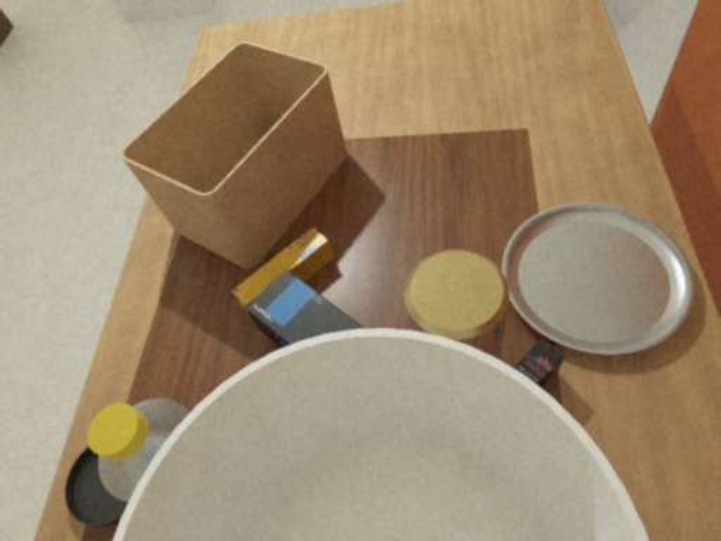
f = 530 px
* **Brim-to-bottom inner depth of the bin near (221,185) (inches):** 4.2in
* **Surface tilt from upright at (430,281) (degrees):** 90 deg
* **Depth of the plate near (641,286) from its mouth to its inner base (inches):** 0.4in
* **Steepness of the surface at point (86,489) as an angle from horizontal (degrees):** 0 deg
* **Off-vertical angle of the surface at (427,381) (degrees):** 7 deg
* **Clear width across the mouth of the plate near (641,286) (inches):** 5.7in
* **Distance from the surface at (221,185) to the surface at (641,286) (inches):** 14.1in
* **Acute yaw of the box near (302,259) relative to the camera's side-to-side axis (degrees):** 42 deg
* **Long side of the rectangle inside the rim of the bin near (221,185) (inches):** 6.8in
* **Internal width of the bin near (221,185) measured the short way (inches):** 4.4in
